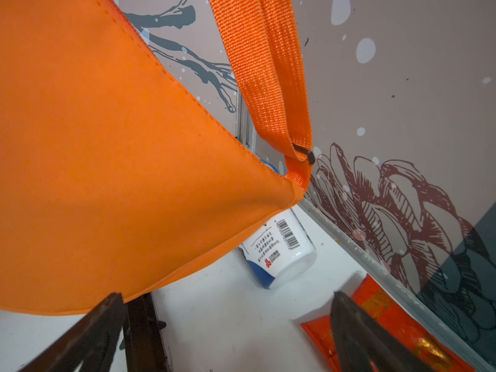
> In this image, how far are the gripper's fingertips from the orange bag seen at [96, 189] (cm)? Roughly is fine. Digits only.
8
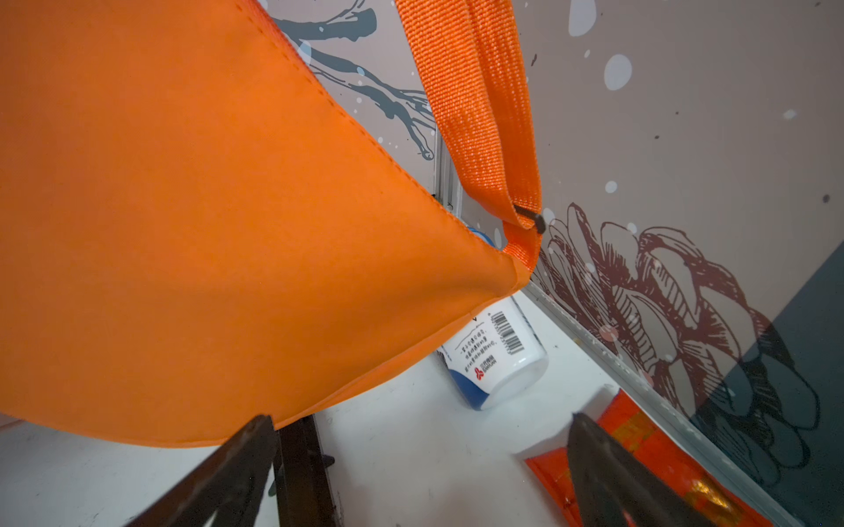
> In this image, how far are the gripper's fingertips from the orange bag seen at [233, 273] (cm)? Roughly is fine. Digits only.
8
